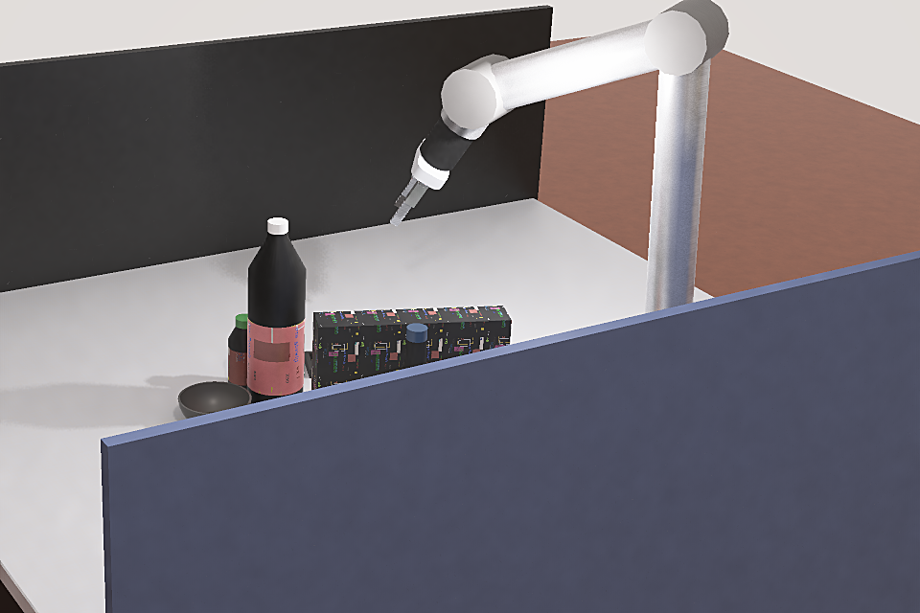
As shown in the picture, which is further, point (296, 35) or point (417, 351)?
point (296, 35)

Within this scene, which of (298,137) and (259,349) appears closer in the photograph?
(259,349)

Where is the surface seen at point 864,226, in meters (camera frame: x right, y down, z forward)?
(1.467, -0.290, 6.262)

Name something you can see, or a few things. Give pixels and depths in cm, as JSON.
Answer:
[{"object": "bottle", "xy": [276, 317], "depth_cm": 261.0}]

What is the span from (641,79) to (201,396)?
17.903ft

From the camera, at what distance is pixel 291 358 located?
2648mm

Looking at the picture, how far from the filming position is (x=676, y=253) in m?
2.660

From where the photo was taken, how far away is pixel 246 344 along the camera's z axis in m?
2.717

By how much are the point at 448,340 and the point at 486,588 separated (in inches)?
19.94

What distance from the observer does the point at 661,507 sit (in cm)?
233.3

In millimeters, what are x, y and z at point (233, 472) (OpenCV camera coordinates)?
(-251, 184, 1911)

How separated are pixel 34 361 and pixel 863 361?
1.315m

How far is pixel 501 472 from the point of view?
2.141 metres

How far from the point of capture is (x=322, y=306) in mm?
3079

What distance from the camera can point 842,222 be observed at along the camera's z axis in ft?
20.622

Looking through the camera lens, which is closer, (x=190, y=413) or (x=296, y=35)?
(x=190, y=413)

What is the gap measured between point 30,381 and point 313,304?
55.7 centimetres

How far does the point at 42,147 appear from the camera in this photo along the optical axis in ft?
9.833
